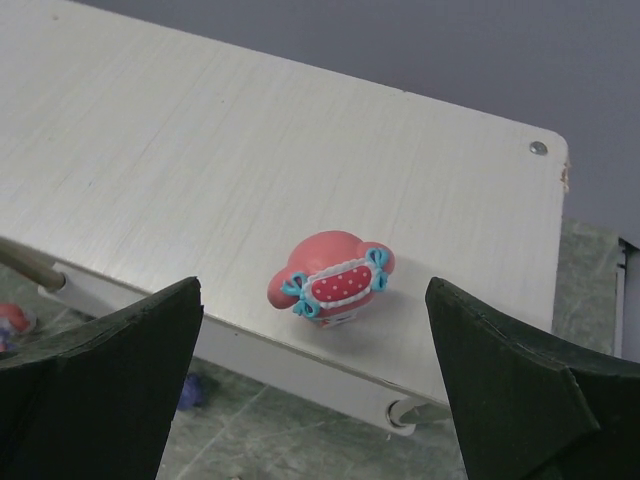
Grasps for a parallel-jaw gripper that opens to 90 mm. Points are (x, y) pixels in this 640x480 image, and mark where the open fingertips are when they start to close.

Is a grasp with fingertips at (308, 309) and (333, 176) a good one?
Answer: No

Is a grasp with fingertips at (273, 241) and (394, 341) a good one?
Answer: Yes

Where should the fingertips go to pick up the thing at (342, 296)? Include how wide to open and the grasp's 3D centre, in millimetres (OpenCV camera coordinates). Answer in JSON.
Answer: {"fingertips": [[251, 282], [406, 297]], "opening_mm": 75, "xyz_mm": [0, 25, 189]}

